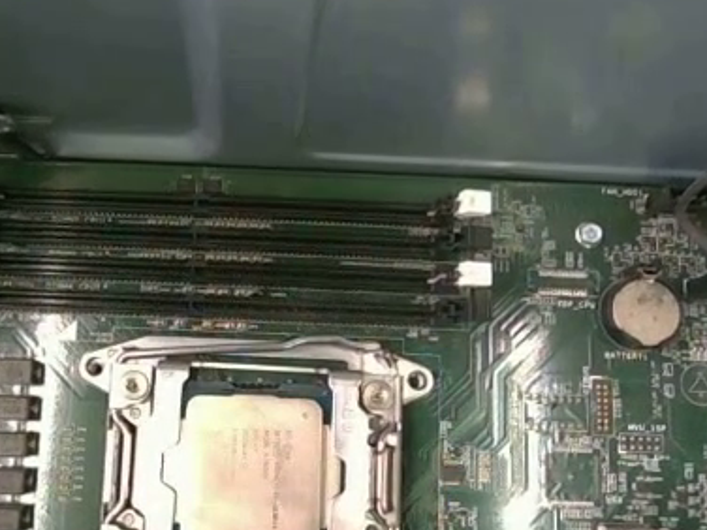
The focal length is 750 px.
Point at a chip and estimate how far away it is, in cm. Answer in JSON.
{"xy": [249, 470], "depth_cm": 20.6}
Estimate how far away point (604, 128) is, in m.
0.195
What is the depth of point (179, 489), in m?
0.207
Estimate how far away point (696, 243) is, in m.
0.210
